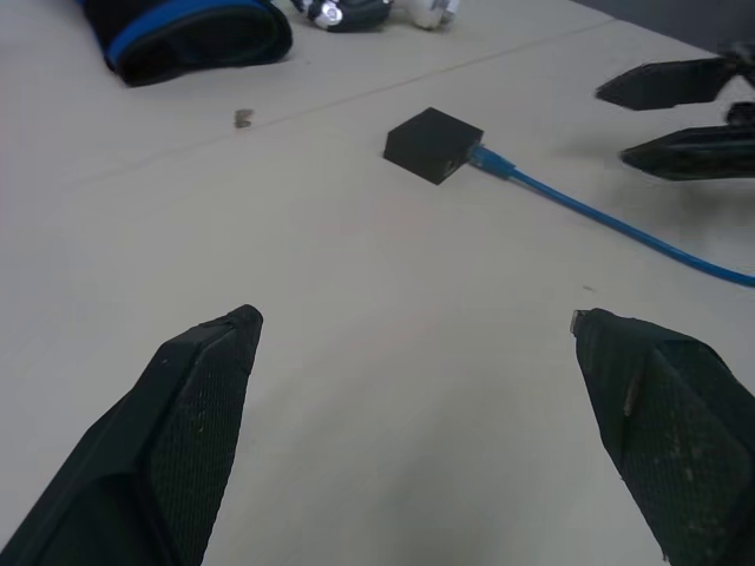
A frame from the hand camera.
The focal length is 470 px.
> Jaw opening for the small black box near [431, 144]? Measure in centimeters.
The breadth of the small black box near [431, 144] is about 4.9 cm.
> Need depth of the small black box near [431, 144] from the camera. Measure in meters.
The small black box near [431, 144] sits 0.287 m from the camera.
